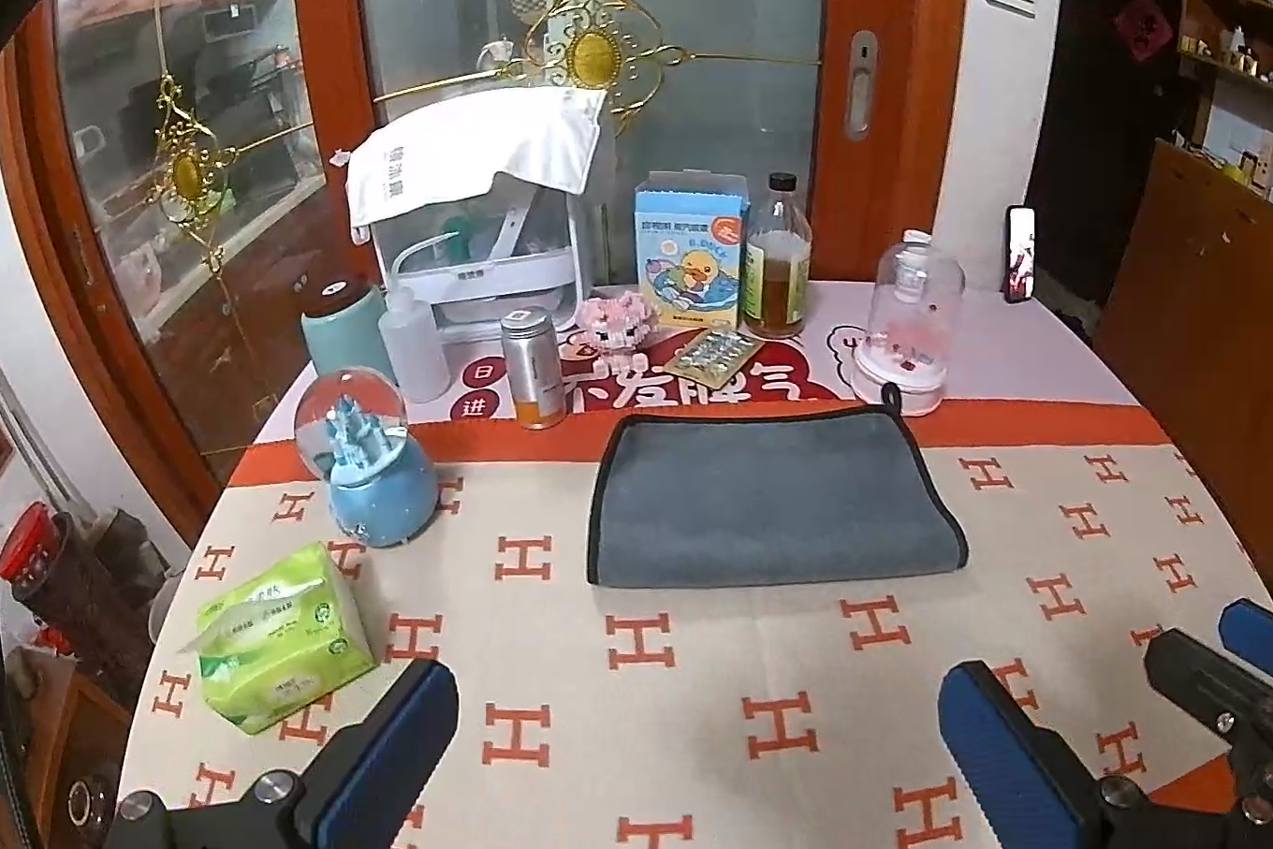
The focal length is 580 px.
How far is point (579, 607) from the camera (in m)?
0.417
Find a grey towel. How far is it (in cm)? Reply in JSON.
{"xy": [771, 499], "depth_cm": 47.5}
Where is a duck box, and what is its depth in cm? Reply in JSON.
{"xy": [692, 252], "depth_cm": 61.4}
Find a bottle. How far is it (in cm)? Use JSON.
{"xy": [779, 261], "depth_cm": 59.3}
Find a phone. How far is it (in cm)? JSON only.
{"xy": [1021, 252], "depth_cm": 74.1}
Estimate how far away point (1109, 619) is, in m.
0.396
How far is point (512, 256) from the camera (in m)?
0.593
